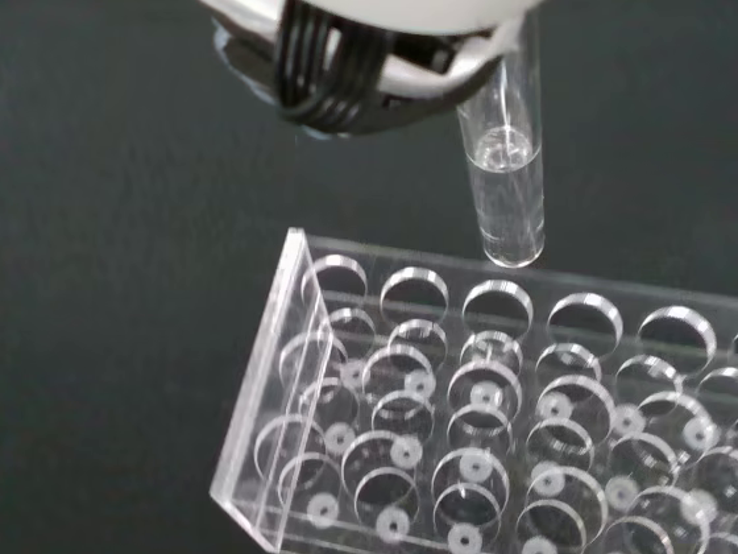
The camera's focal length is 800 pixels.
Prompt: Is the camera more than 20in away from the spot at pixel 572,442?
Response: No.

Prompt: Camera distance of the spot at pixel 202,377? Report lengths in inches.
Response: I'd estimate 12in.

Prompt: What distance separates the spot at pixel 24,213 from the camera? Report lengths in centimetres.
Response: Maybe 35cm.

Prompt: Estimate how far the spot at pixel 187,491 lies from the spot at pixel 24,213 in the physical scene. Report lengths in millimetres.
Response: approx 148mm

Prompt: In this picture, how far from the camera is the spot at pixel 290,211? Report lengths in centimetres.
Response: 34cm from the camera.

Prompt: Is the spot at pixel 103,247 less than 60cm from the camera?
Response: Yes.

